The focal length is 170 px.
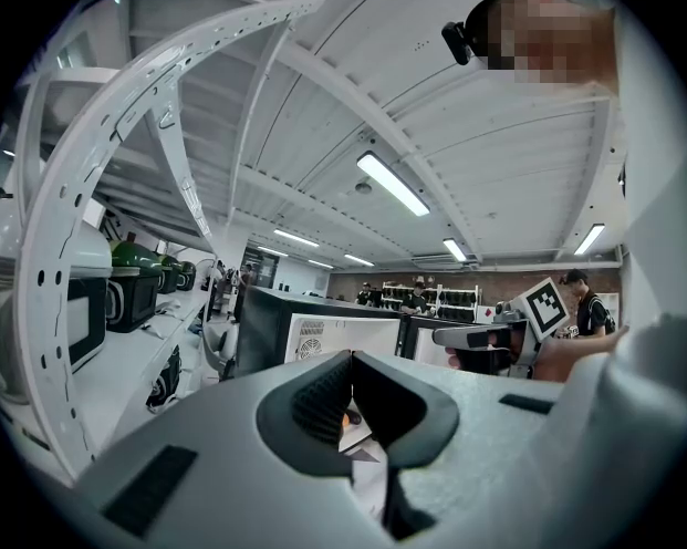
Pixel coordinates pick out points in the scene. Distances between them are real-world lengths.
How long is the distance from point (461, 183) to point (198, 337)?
336.3 centimetres

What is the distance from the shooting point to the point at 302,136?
1.542 meters

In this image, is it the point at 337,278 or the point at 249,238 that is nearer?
the point at 249,238

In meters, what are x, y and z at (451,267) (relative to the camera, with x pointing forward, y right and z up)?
(4.019, 2.912, 0.184)

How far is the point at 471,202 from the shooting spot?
1.964 m

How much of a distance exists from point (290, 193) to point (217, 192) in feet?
5.718

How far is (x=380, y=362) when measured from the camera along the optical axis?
8.5cm

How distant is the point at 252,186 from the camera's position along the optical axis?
2.633 meters

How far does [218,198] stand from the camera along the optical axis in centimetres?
115.5

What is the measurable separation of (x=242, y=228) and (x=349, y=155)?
3653 mm

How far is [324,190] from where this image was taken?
2.580 meters

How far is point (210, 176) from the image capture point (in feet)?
2.789

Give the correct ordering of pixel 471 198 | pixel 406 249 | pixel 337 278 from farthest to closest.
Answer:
pixel 337 278
pixel 406 249
pixel 471 198

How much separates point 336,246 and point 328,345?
422.2 cm

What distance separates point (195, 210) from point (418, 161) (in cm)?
190.5

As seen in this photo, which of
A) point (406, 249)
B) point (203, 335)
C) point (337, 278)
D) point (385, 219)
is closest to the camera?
point (203, 335)

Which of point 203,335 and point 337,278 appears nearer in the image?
point 203,335

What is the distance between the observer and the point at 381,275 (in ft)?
15.974

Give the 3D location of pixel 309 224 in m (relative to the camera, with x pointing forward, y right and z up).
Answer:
(3.966, -0.846, 1.237)

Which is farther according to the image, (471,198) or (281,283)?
(281,283)

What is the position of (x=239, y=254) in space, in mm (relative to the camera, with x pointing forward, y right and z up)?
(4105, -2815, 544)

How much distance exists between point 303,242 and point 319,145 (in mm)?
2769

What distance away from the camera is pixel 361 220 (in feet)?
11.218
